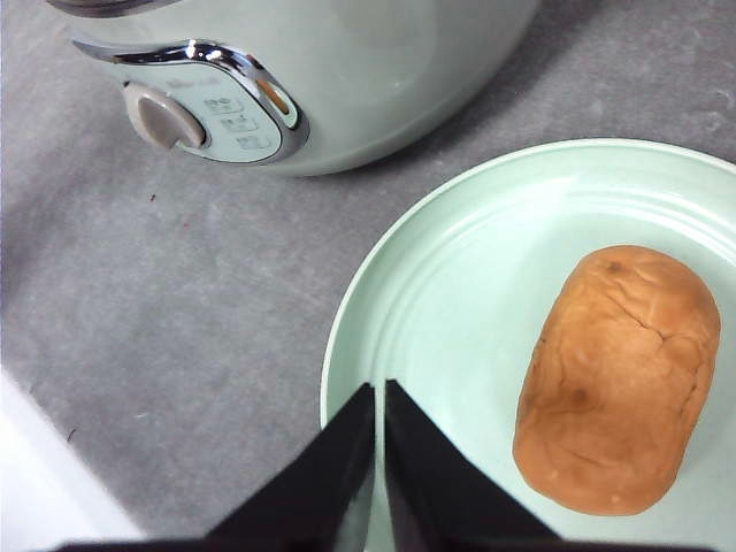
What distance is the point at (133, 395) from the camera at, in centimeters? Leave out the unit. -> 30.0
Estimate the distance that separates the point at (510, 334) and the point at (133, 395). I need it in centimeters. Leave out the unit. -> 21.5
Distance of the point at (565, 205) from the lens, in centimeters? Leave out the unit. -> 23.1
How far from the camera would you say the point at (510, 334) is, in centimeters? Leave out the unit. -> 22.6
